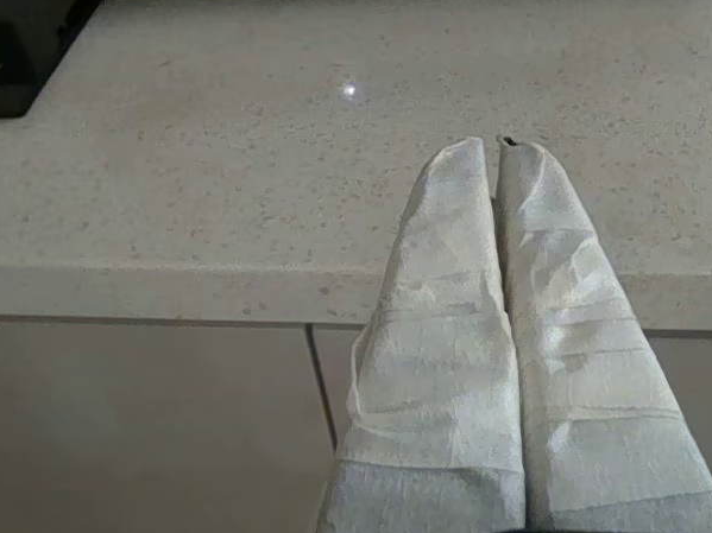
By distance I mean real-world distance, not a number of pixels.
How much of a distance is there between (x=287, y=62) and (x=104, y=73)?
0.337 ft

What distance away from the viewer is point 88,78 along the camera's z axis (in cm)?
42.9

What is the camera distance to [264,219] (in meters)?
0.35

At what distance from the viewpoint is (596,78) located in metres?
0.38

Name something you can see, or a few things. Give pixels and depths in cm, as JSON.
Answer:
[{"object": "counter", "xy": [484, 63], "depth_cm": 40.1}]

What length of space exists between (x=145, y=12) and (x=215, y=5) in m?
0.04

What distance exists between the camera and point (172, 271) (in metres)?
0.34

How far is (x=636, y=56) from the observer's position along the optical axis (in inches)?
15.42

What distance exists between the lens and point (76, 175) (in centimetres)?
37.9

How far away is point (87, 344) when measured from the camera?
40.3 centimetres

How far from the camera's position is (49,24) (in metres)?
0.47

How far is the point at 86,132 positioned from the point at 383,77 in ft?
0.51

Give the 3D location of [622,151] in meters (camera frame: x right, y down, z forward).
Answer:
(0.125, -0.054, 0.349)

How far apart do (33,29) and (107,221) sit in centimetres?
17.8

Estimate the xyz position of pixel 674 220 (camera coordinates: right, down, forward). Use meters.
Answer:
(0.138, -0.020, 0.322)
